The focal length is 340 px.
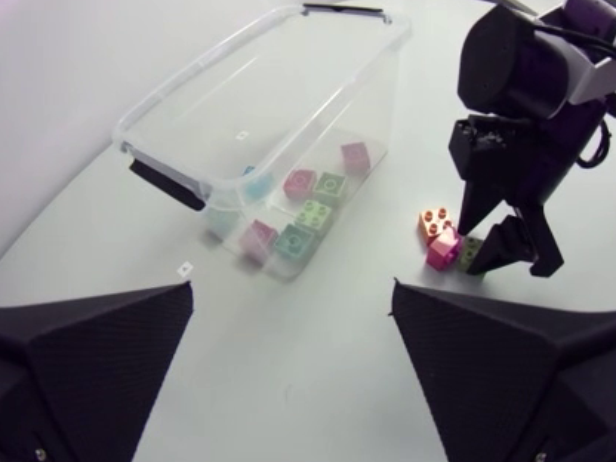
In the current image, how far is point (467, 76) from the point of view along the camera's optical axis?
0.19 metres

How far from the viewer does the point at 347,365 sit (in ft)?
0.96

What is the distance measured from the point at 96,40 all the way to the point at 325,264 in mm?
562

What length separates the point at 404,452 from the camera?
0.24 meters

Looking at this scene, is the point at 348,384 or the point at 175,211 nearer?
the point at 348,384

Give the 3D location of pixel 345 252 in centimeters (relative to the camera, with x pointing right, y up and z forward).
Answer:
(4.0, -2.3, 35.8)

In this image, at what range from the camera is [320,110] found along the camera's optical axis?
220 millimetres

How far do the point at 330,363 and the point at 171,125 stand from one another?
0.28 metres

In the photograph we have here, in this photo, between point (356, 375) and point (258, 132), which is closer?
point (356, 375)

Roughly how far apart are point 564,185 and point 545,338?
435 mm

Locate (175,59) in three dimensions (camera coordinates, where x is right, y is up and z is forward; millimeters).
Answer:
(-282, 362, 609)

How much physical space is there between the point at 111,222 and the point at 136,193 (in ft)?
0.20

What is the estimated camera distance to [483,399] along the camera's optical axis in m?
0.06

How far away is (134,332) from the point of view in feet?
0.22

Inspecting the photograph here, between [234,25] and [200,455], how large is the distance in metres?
0.82

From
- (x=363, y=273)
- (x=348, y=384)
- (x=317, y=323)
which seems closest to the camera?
(x=348, y=384)

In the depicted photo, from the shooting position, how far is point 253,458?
0.829 ft

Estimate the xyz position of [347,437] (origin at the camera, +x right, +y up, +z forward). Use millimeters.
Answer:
(36, -182, 254)

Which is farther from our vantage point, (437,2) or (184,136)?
(437,2)

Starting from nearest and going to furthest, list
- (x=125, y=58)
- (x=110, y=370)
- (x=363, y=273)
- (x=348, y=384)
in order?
1. (x=110, y=370)
2. (x=348, y=384)
3. (x=363, y=273)
4. (x=125, y=58)

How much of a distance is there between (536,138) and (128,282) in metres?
0.46

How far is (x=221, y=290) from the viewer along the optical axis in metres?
0.36

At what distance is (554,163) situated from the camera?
0.20 metres
